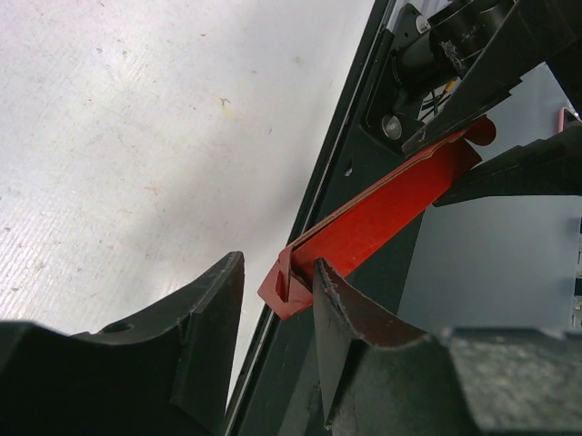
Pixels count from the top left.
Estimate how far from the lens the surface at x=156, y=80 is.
28.8 centimeters
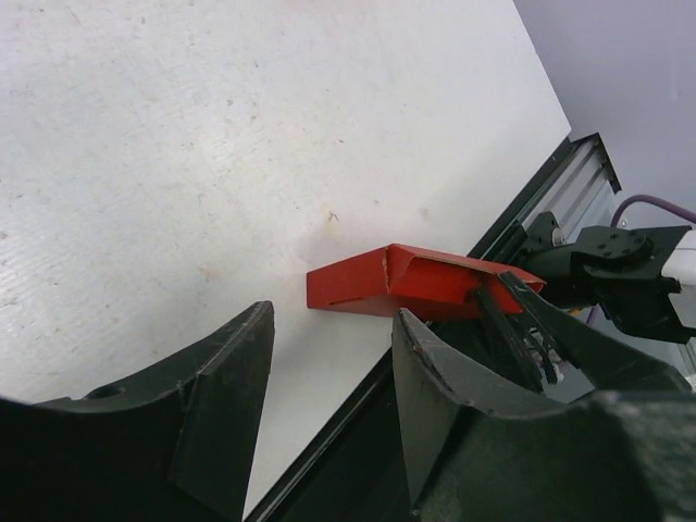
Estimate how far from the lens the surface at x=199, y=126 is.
25.9 centimeters
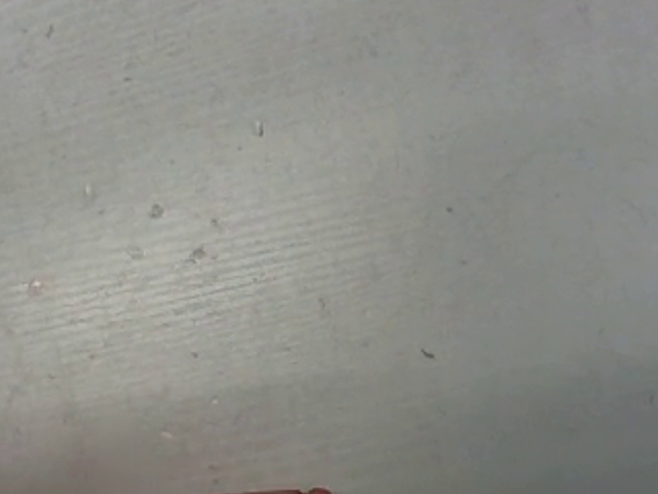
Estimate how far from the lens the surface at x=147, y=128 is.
23.1 centimeters
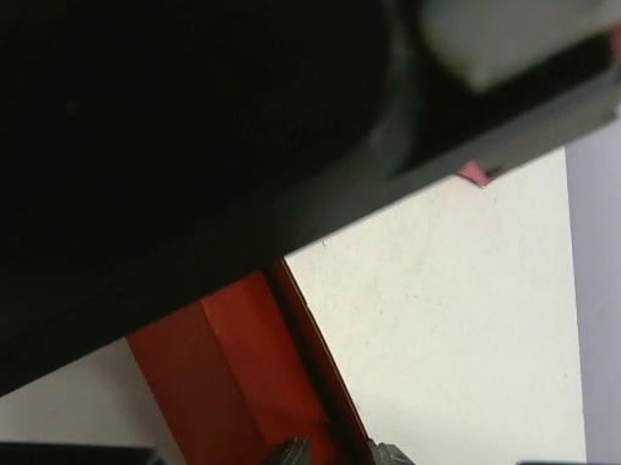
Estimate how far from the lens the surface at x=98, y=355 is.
19.0 centimeters
